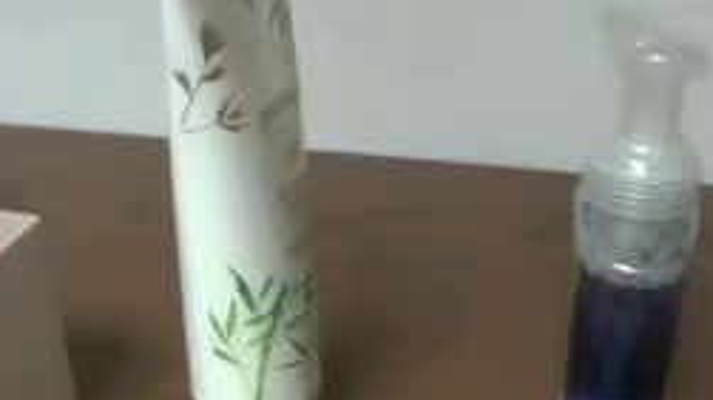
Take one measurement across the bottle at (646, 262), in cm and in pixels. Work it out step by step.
Real size: about 3.7 cm
Endpoints: (578, 257), (685, 266)
Apparent size = sqrt((685 - 578)^2 + (266 - 257)^2) = 107 px
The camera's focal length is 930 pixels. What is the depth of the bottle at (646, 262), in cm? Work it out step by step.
Depth = focal length * real size / apparent size = 930 * 3.7 / 107 = 32.2 cm
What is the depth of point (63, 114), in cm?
63.9
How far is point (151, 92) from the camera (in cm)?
62.2
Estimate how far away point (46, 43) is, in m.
0.613
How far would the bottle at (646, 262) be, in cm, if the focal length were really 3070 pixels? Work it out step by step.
Depth = focal length * real size / apparent size = 3070 * 3.7 / 107 = 106.2 cm
